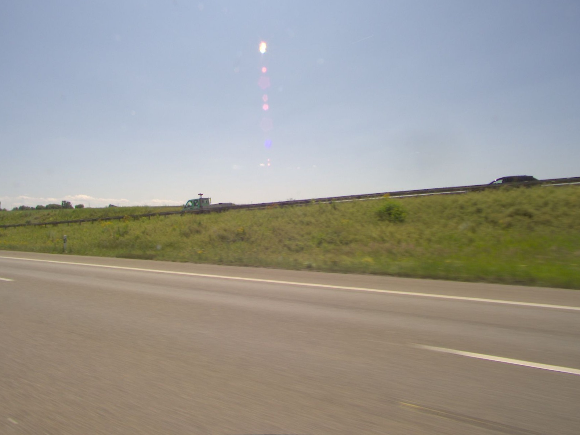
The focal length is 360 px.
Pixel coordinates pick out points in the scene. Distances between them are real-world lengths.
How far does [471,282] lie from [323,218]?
43.0 ft

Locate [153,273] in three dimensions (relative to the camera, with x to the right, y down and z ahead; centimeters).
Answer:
(-459, 182, 1170)

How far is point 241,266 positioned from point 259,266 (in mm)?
703

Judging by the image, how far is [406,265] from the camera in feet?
39.9

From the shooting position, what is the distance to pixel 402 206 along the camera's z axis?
22.0 m

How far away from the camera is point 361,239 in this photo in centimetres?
1926

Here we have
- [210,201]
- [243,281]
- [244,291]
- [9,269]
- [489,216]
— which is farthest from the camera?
[210,201]

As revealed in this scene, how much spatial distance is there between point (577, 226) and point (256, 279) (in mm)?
15269

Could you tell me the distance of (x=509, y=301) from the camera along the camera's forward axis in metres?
7.75

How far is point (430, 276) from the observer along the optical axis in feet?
37.2

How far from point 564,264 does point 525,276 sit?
1.96m

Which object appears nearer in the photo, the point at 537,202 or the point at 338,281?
the point at 338,281

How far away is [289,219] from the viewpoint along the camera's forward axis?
24.6 metres

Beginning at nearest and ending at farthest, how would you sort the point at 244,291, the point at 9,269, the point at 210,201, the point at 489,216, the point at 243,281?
the point at 244,291 < the point at 243,281 < the point at 9,269 < the point at 489,216 < the point at 210,201

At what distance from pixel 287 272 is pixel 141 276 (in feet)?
15.5

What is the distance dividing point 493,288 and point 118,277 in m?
10.4

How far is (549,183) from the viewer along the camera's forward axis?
2192 cm

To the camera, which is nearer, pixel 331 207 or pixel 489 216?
pixel 489 216

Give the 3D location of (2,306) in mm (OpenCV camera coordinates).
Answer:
(-5482, 1631, 6443)

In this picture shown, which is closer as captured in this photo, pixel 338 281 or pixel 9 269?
pixel 338 281

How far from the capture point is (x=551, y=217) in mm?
17726

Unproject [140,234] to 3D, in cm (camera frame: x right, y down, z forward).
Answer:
(-1194, 128, 2761)

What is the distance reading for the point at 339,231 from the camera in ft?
67.5
